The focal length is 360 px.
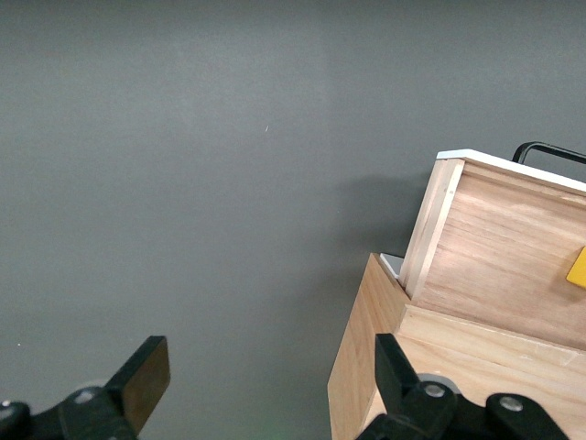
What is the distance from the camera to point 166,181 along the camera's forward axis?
0.56m

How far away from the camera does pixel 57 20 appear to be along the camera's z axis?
51.6 centimetres

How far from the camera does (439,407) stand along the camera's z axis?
0.10 metres

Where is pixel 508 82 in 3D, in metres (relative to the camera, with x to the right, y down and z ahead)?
(0.312, -0.207, 0.516)

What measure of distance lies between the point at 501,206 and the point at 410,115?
188 mm

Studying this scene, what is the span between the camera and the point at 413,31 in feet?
1.66

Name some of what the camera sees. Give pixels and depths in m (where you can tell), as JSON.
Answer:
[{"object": "cabinet", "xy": [366, 368], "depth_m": 0.446}, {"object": "block", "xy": [577, 268]}]

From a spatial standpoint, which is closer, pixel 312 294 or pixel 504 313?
pixel 504 313

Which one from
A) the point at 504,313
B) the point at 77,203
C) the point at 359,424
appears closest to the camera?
the point at 359,424

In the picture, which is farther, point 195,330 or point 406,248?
point 195,330

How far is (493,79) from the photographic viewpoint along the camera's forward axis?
51.5 cm

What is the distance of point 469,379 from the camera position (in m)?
0.38

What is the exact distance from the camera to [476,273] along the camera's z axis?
459 millimetres

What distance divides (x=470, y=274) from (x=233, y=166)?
1.218 feet

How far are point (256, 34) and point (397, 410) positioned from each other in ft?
1.74

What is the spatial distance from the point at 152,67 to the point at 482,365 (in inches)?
23.05

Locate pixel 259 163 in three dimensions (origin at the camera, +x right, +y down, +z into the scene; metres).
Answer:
(-0.056, -0.094, 0.552)

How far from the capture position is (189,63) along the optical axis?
0.52m
